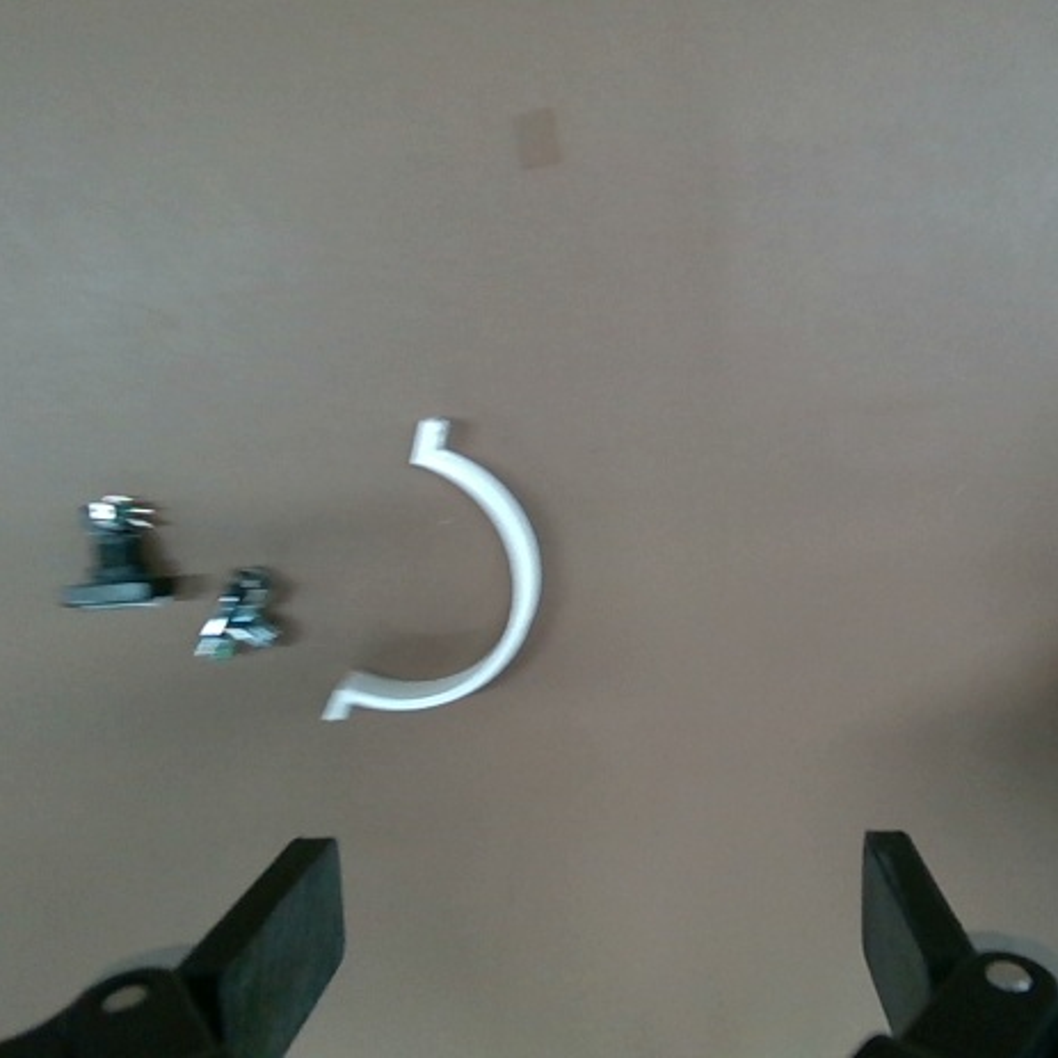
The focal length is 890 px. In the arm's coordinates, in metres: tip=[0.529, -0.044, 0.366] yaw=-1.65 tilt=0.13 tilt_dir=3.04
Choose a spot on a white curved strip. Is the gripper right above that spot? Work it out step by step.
White curved strip: pixel (364, 691)
Going straight down, the gripper lands at: (647, 486)
Error right in the picture ≈ -0.176 m
Error up in the picture ≈ -0.121 m
Picture right, in the arm's axes = (cos(yaw), sin(yaw)) = (cos(-1.65), sin(-1.65)) = (-0.079, -0.997)
Picture up, in the arm's axes = (-sin(yaw), cos(yaw)) = (0.997, -0.079)
Move = error right × picture right + error up × picture up = -0.176 × (-0.079, -0.997) + (-0.121) × (0.997, -0.079) = (-0.107, 0.185) m
Goal = tip + move = (0.529, -0.044) + (-0.107, 0.185) = (0.422, 0.141) m
Length of the move = √((-0.107)² + 0.185²) = 0.214 m
Lined up (within 0.02 m)? 0.214 ≥ 0.02, so no
